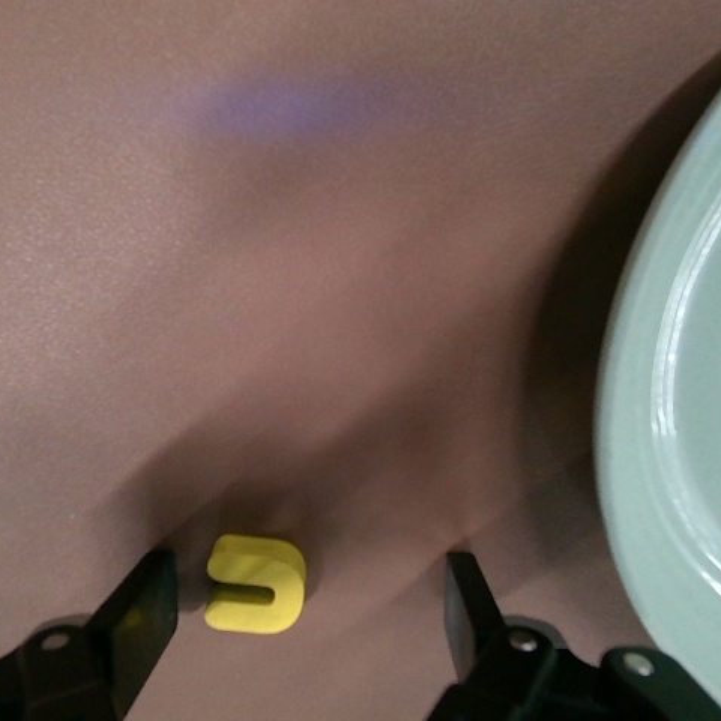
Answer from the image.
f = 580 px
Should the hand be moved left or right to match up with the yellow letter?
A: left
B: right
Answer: A
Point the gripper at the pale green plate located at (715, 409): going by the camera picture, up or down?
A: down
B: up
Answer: B
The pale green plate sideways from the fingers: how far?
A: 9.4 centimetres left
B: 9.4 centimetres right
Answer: B
